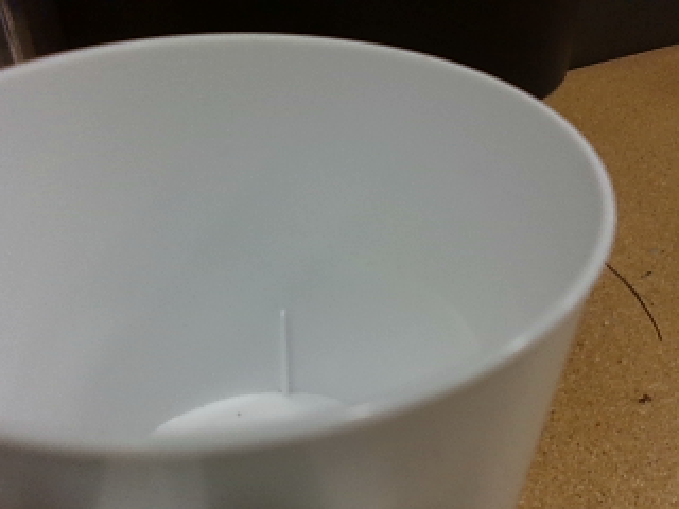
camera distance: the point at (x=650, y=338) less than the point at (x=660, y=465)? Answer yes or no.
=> no
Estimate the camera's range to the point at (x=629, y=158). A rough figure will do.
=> 568 millimeters
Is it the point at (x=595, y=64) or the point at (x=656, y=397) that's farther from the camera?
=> the point at (x=595, y=64)
